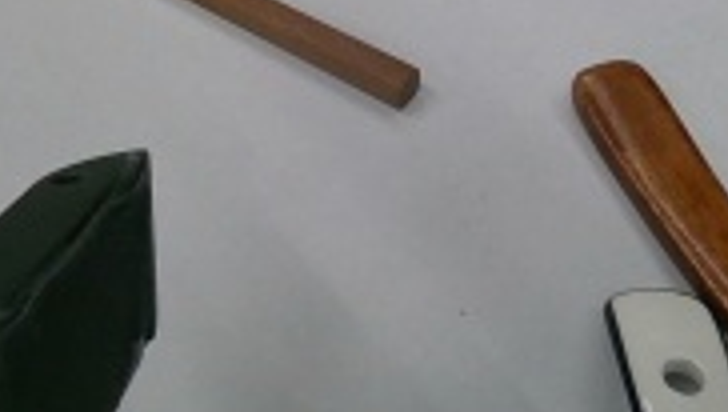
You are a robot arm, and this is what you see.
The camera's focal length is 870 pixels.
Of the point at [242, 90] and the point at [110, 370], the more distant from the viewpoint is the point at [242, 90].
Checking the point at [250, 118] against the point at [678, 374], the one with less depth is the point at [678, 374].
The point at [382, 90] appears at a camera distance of 17.1 cm.
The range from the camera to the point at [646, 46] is 17.7 cm.
